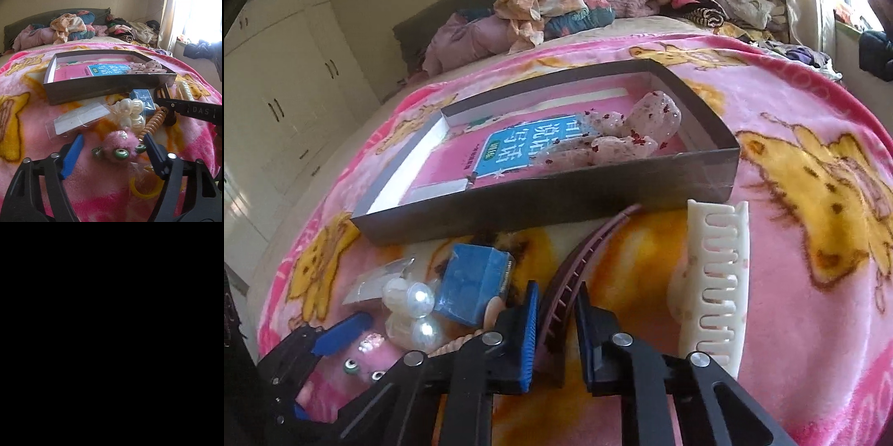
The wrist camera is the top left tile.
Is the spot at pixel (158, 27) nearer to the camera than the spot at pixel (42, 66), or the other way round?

spot at pixel (42, 66)

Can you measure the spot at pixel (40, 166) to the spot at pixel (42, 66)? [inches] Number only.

13.8

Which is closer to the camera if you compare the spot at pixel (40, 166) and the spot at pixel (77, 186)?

spot at pixel (40, 166)

